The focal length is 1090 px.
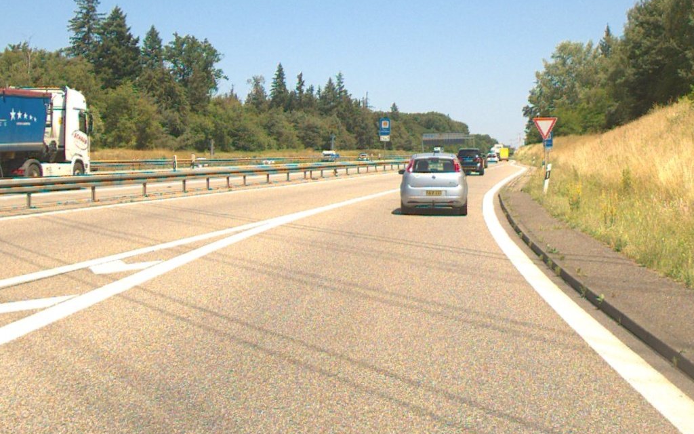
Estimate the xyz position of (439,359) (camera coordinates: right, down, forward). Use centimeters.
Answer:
(69, 101, 825)

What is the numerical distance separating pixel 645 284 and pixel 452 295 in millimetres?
2107

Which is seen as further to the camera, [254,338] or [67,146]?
[67,146]

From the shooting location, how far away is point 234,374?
7.51 meters

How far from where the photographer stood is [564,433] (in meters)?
6.10

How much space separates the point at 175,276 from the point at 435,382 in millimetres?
6718

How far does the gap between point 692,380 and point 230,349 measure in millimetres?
3392

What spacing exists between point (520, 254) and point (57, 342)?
373 inches

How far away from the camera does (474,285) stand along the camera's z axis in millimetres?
12911

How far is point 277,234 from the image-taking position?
20.0 metres

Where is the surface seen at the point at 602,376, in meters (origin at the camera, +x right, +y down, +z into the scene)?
(1.81, 1.08, 7.80)

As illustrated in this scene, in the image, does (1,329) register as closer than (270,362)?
No

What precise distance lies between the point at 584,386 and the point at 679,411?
84cm

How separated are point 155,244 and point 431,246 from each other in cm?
449

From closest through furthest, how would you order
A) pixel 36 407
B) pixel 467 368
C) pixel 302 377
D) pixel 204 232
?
pixel 36 407 → pixel 302 377 → pixel 467 368 → pixel 204 232

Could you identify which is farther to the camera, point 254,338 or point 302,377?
point 254,338

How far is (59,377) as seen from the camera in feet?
24.2

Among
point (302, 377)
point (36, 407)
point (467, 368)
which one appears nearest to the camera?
point (36, 407)

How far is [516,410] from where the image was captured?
670 centimetres

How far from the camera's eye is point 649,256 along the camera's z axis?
1391 cm

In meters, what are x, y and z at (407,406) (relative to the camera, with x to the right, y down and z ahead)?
(0.36, 1.08, 6.63)

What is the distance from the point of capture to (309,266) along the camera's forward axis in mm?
14738

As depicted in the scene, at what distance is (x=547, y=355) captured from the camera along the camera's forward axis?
8.47 metres
